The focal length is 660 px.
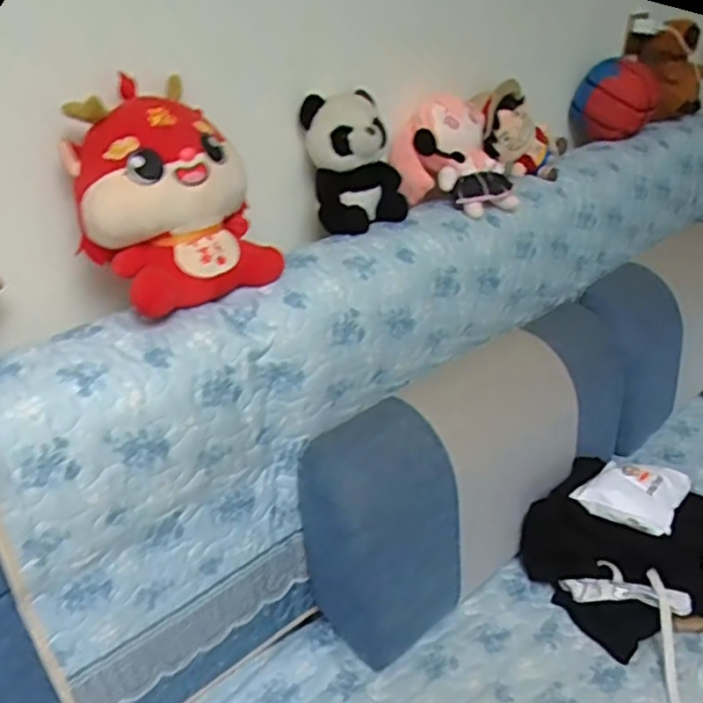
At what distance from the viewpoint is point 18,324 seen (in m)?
0.859

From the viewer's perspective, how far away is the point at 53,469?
68.8cm

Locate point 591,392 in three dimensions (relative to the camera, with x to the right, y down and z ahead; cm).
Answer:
(45.3, 7.7, 123.9)

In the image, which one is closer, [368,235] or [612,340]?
[368,235]

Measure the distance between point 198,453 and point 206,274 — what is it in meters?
0.221

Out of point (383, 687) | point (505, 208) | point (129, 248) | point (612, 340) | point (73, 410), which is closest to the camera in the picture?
point (73, 410)

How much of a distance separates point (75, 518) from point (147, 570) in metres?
0.157

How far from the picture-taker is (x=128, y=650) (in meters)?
0.849

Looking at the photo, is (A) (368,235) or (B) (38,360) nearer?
(B) (38,360)

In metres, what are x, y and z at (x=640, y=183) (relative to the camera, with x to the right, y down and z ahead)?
(0.579, -0.338, 1.320)

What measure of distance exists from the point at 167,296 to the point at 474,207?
0.564 metres

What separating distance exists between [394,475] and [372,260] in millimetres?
309

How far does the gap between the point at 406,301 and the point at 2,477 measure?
1.867ft

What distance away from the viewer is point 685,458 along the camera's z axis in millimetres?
1384

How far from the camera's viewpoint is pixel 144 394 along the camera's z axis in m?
0.741

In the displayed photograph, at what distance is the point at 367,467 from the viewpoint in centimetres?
88.2

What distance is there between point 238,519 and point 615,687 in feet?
1.981

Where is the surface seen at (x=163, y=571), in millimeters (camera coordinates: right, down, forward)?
(-245, 286, 853)

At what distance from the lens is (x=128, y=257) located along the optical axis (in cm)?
78.1

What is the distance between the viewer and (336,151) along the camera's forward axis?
97.7cm

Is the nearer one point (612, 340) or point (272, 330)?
point (272, 330)

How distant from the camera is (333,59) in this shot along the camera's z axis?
93.5 cm

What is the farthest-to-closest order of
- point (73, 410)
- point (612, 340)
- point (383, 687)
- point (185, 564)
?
1. point (612, 340)
2. point (383, 687)
3. point (185, 564)
4. point (73, 410)
